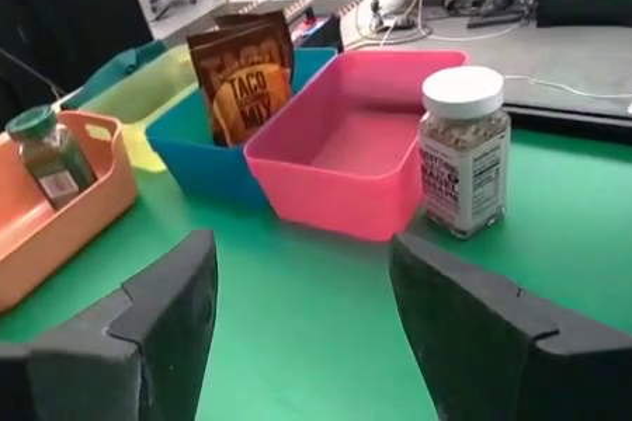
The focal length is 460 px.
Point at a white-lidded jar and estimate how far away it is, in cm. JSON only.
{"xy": [465, 149], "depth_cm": 27.2}
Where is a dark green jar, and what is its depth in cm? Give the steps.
Pixel: (51, 155)
Edge pixels: (27, 170), (74, 137)
Size in the image = √((74 − 27)² + (170 − 137)²) = 57 px
Real size ≈ 5.1 cm
Distance = focal length × real size / size in the image = 460 × 5.1 / 57 = 41.2 cm
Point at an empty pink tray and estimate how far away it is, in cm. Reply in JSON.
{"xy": [350, 155], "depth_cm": 42.8}
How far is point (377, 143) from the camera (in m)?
0.432
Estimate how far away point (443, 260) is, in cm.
8.7
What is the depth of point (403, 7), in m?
3.011
